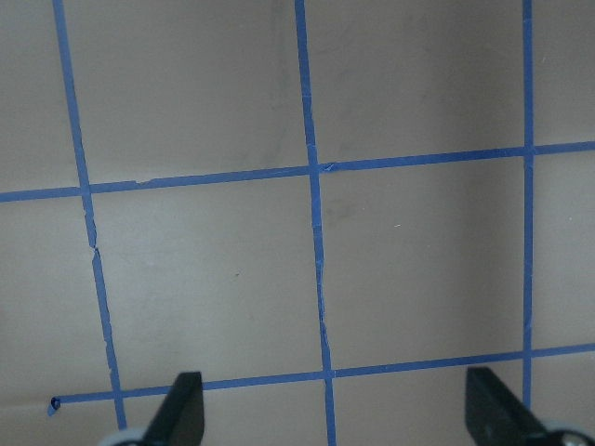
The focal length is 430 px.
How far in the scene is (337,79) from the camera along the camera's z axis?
1.469 ft

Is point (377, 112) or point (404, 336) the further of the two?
point (404, 336)

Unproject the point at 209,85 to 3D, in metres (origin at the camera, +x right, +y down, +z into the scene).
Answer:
(-0.092, -0.143, 0.444)

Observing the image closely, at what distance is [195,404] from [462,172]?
41.1cm

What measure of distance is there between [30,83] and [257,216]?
0.266m

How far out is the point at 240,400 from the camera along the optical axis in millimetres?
509

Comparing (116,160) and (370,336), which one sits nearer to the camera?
(116,160)

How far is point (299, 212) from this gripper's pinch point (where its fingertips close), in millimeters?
318

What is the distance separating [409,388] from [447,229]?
0.196m

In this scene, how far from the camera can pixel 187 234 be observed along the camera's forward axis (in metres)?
0.470

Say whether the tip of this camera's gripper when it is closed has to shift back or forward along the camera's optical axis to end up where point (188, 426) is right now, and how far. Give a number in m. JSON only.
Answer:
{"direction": "back", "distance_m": 0.033}

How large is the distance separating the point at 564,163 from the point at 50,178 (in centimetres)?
55.4

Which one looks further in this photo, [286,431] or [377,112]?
[286,431]

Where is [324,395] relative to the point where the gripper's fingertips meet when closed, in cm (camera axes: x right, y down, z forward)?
(1.9, 14.5, 35.1)

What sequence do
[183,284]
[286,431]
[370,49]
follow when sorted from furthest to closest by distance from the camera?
[286,431], [183,284], [370,49]

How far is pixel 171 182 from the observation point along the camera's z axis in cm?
46.0

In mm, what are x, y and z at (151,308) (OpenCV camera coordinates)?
(-166, 94, 483)

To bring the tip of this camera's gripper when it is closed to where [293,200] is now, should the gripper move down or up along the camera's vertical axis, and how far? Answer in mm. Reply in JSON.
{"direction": "up", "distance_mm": 84}

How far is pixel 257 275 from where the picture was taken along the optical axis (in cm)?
48.2

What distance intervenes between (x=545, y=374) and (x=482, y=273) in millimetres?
155

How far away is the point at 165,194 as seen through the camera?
46.2 cm

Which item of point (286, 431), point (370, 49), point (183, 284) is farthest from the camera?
point (286, 431)

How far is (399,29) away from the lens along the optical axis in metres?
0.441

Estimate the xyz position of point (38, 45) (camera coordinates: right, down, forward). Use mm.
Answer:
(-261, -180, 430)

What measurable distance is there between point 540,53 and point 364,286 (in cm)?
31.0

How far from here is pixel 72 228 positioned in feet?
1.521

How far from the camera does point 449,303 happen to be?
497 mm
